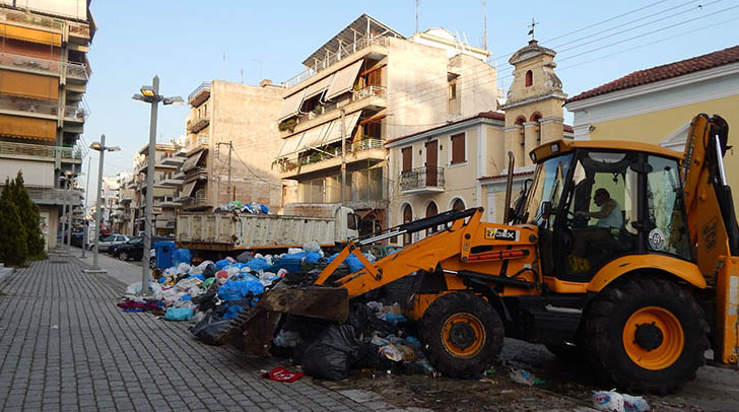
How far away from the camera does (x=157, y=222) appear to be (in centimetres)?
6472

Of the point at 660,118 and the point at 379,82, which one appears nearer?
the point at 660,118

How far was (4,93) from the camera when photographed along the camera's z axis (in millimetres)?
40237

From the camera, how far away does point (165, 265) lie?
65.2ft

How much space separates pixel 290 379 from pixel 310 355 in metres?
0.32

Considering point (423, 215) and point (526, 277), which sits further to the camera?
point (423, 215)

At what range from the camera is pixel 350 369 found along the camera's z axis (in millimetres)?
6090

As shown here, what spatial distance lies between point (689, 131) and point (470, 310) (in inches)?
125

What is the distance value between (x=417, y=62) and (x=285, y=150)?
13075 mm

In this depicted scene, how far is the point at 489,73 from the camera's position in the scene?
36.4m

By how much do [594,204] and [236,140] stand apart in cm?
4990

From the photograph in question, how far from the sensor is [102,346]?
23.5ft

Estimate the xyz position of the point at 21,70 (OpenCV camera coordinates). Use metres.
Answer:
(-26.03, -10.15, 40.78)

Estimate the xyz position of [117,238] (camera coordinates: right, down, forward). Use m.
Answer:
(-19.69, 2.57, 42.89)

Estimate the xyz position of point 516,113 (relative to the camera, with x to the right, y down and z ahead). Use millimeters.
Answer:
(6397, -4059, 24208)

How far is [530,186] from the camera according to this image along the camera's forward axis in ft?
22.7

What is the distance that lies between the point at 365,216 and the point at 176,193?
42530 mm

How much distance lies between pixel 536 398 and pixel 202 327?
15.2ft

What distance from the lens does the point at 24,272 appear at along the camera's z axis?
61.4 ft

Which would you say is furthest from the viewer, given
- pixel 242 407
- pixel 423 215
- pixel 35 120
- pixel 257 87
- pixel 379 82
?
pixel 257 87

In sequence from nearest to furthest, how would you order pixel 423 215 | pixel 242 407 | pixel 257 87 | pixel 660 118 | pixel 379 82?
pixel 242 407, pixel 660 118, pixel 423 215, pixel 379 82, pixel 257 87

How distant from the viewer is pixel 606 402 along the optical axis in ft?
16.7

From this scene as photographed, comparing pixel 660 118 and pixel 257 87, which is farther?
pixel 257 87
